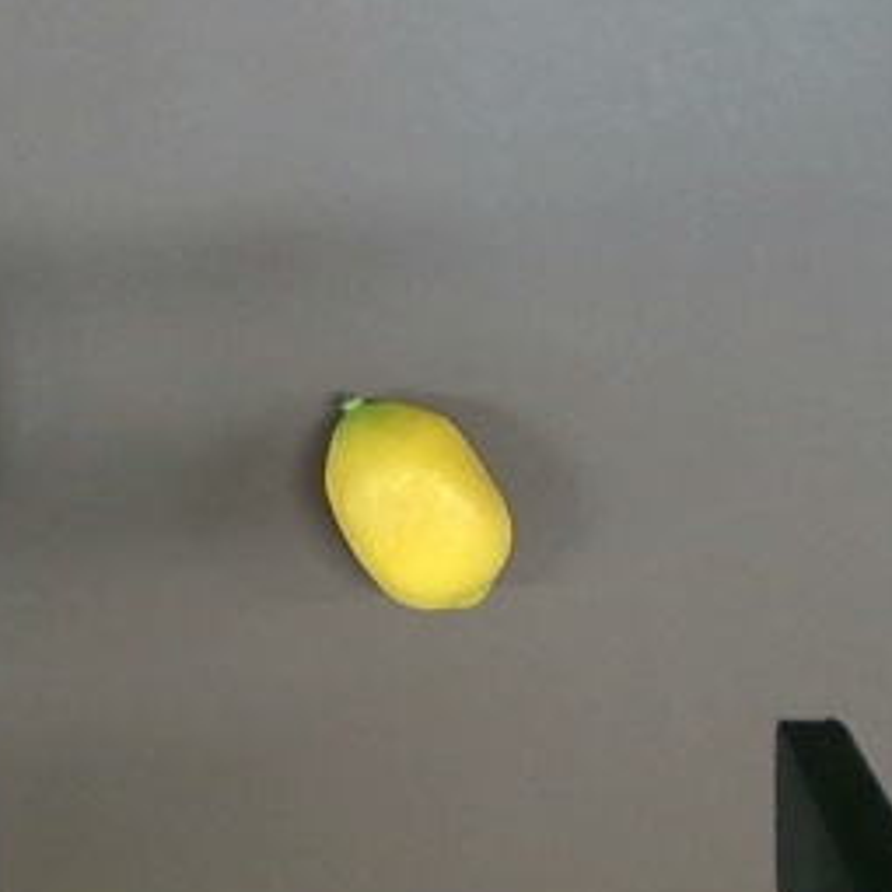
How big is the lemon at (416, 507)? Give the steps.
True size ≈ 9.5 cm
Endpoints: (346, 401), (482, 605)
Apparent size = √((482 − 346)² + (605 − 401)²) = 245 px
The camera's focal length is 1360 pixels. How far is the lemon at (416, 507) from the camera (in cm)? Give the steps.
Distance from the camera = focal length × true size / apparent size = 1360 × 9.5 / 245 = 52.7 cm
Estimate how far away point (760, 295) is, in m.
0.556
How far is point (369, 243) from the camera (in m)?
0.551
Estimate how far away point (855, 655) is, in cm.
57.5
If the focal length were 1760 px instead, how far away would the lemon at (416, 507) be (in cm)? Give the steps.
Distance from the camera = focal length × true size / apparent size = 1760 × 9.5 / 245 = 68.2 cm
